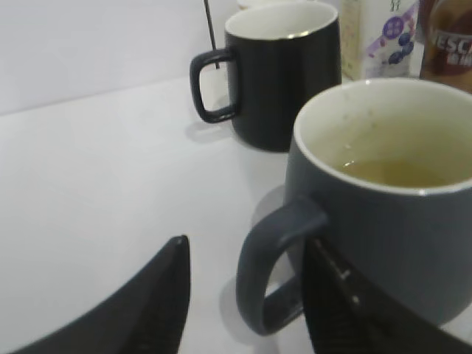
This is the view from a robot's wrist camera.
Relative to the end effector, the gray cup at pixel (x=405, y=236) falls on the right.
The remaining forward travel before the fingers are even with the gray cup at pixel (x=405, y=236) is 0.6 cm.
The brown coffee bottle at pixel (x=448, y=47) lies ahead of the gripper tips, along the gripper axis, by 17.0 cm.
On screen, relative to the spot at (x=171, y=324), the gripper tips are higher.
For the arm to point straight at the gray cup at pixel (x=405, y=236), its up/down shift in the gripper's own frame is 1.0 cm up.
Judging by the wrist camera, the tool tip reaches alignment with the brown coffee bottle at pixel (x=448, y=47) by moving up.
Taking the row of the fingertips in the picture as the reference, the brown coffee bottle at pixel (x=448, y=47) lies above it.
